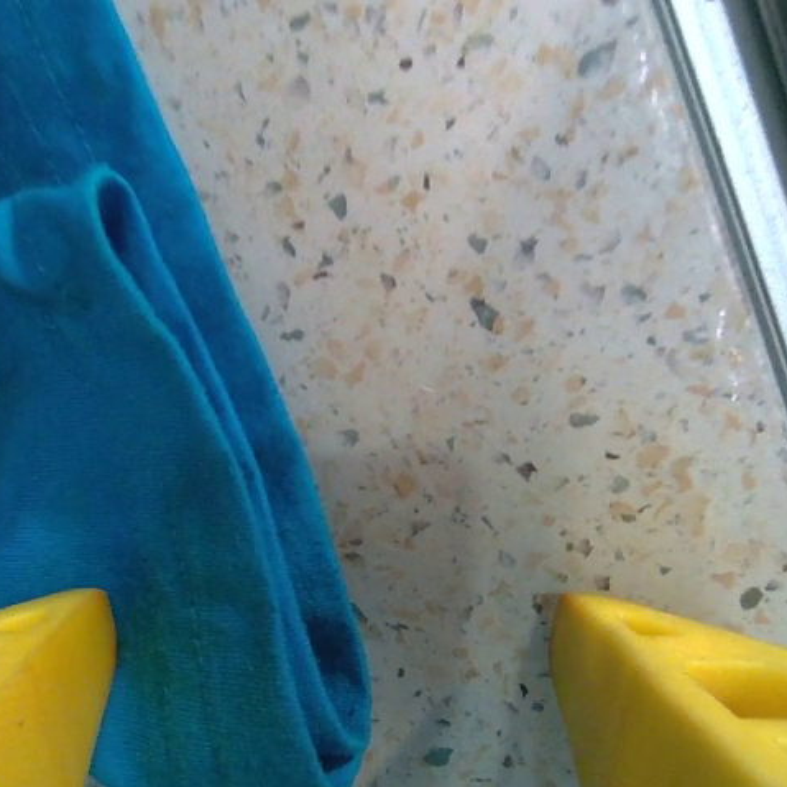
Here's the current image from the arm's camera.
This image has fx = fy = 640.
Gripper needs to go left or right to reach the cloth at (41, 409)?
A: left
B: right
A
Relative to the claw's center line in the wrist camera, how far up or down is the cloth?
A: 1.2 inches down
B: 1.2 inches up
B
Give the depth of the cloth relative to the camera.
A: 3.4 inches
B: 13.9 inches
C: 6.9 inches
A
